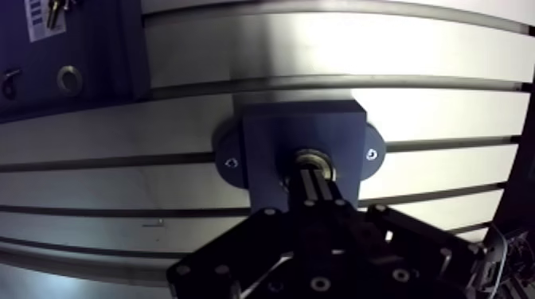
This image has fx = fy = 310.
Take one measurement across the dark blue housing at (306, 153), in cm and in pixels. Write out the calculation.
Physical size ≈ 11.7 cm
Endpoints: (215, 161), (384, 148)
Size in the image = √((384 - 215)² + (161 - 148)²) = 169 px
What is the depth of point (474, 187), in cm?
23.3
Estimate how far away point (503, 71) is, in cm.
17.8
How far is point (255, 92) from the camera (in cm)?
19.4
